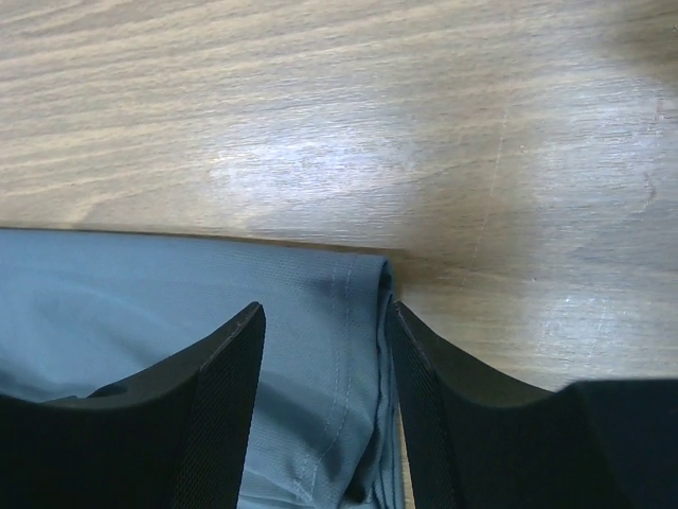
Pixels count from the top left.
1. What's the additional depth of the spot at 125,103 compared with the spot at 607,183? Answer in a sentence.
The additional distance from the camera to the spot at 125,103, beyond the spot at 607,183, is 55 millimeters.
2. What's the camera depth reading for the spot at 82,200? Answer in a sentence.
Seen from the camera, the spot at 82,200 lies at a depth of 218 millimeters.
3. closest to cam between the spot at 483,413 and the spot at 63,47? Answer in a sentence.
In the depth comparison of the spot at 483,413 and the spot at 63,47, the closer one is the spot at 483,413.
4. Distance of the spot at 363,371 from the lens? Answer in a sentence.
The camera depth at the spot at 363,371 is 181 millimeters.
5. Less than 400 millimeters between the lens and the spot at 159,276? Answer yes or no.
yes
